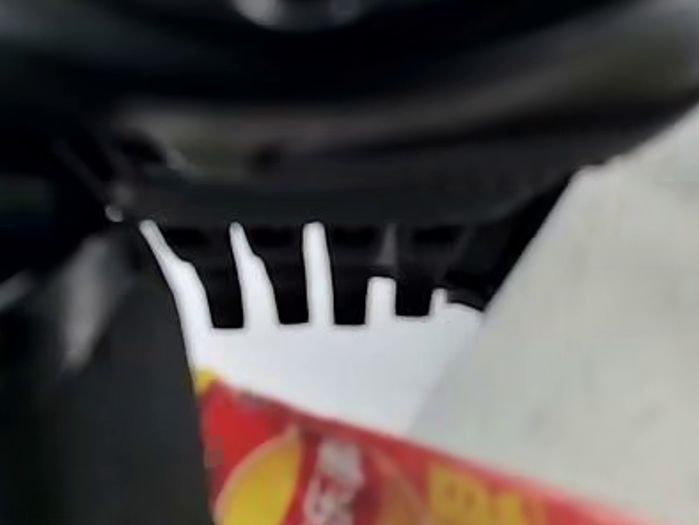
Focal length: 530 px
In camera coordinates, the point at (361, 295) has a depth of 127 mm.
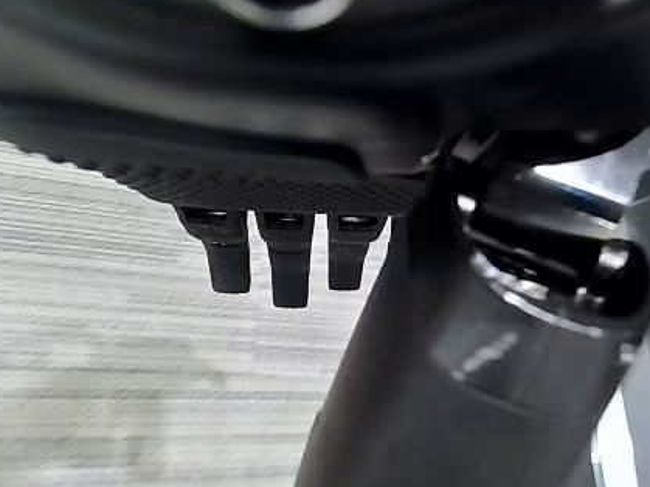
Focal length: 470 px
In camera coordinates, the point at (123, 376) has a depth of 559 mm.
